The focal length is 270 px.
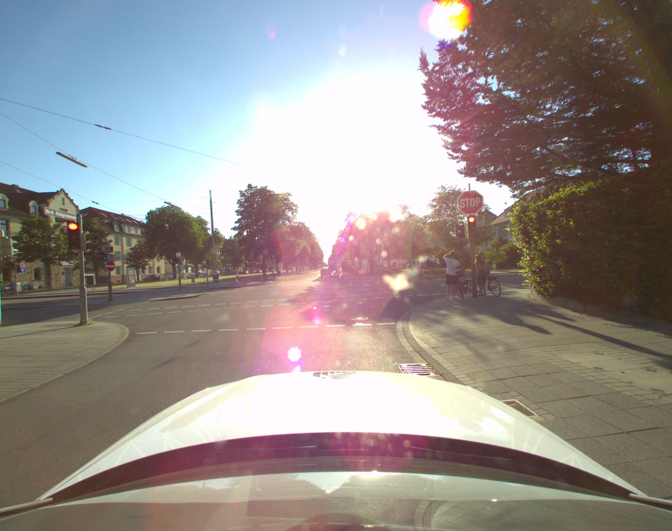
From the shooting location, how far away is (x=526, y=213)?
821 cm

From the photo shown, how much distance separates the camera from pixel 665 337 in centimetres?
434

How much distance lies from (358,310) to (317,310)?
1485 mm

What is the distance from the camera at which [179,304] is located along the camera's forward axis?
41.6ft

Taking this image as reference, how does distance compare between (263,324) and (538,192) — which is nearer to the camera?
(263,324)

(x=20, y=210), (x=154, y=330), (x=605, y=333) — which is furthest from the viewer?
(x=20, y=210)

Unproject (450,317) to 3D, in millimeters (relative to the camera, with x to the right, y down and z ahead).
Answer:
(3027, 1363, 7247)

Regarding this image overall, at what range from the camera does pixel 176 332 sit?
6.70 meters

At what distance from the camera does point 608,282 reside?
19.3 ft

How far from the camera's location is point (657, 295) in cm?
501

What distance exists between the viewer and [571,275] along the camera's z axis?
6.62 m

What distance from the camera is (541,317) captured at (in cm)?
629

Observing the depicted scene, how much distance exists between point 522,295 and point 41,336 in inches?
567

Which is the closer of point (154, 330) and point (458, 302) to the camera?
point (154, 330)

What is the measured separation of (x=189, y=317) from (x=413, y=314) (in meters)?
7.32

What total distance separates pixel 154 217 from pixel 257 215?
102 feet

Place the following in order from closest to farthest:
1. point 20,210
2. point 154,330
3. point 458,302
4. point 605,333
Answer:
1. point 605,333
2. point 154,330
3. point 458,302
4. point 20,210

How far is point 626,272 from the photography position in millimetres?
5417

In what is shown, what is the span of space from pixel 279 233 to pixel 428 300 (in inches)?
1174

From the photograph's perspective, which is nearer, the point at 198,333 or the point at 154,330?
the point at 198,333

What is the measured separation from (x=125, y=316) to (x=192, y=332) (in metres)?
5.48

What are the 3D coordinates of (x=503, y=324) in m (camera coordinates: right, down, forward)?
(3.65, 1.27, 5.97)

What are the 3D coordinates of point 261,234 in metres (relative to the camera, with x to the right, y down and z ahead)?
(-10.06, -4.13, 36.48)
